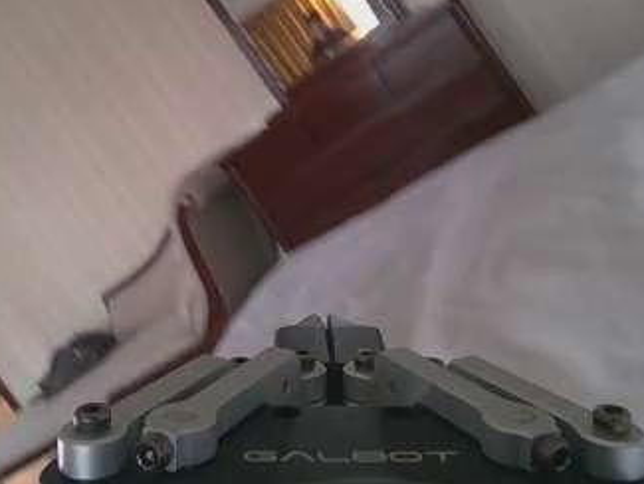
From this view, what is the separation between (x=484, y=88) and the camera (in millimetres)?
2881

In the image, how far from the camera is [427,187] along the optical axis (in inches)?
55.95

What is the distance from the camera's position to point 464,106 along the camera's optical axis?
2916mm

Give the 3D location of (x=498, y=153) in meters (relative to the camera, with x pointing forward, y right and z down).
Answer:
(1.331, 0.300, -0.152)

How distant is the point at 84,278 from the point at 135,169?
69.1 centimetres

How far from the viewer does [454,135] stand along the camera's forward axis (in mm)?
2961

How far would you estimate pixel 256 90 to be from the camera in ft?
11.613

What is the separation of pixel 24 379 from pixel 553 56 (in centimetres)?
324.4

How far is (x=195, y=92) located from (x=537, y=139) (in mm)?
2592

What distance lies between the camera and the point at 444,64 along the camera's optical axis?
288.4cm

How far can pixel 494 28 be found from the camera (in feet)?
10.635

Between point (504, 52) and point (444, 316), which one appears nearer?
point (444, 316)

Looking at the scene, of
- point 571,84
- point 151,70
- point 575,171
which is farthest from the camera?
point 151,70

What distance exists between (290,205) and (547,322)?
2.538 m

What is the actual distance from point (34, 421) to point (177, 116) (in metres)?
1.572

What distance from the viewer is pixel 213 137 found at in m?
3.656

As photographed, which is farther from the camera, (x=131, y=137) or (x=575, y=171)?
(x=131, y=137)

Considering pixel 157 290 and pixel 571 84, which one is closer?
pixel 571 84

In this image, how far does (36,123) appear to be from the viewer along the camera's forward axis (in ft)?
12.546

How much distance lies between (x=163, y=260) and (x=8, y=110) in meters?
1.116

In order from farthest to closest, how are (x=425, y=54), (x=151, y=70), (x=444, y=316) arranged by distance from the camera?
(x=151, y=70) → (x=425, y=54) → (x=444, y=316)

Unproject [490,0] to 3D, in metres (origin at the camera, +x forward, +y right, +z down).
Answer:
(3.207, 0.707, -1.012)

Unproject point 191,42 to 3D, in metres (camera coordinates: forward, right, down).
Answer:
(3.523, -0.608, -0.926)
